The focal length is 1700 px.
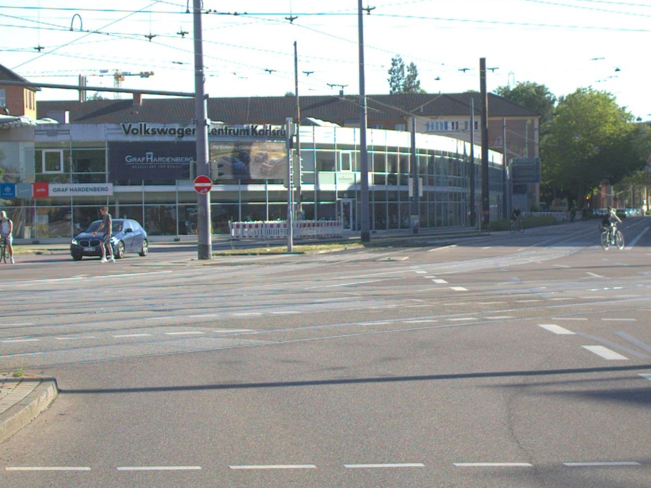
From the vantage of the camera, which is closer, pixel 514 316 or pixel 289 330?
pixel 289 330

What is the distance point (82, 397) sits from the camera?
14.4 meters

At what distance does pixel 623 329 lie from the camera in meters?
22.1

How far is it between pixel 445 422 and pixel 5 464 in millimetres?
3861

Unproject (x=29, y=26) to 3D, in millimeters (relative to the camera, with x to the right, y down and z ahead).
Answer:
(-5885, -4304, 33579)

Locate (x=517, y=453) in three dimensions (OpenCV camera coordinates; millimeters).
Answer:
(1296, 1402, 11495)

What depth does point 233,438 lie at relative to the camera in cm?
1195

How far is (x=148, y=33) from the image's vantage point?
117ft

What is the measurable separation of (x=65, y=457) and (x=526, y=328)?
1200cm

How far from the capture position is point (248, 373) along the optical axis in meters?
16.5

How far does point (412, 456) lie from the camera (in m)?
11.3

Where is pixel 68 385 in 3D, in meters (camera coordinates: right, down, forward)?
(-2.20, 1.21, 14.51)

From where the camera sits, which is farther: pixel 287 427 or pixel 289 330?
pixel 289 330

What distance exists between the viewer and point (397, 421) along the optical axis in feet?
42.9

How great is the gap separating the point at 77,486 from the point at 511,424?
4436 millimetres

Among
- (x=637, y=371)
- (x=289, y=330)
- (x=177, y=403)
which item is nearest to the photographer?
(x=177, y=403)

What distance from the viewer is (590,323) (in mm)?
23072

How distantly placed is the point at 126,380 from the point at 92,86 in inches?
1609

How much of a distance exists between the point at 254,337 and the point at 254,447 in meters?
9.22

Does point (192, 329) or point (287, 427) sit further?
point (192, 329)

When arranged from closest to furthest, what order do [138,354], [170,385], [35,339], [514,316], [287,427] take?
[287,427]
[170,385]
[138,354]
[35,339]
[514,316]

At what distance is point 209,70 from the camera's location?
54936 mm

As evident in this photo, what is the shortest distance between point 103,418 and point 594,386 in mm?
5085
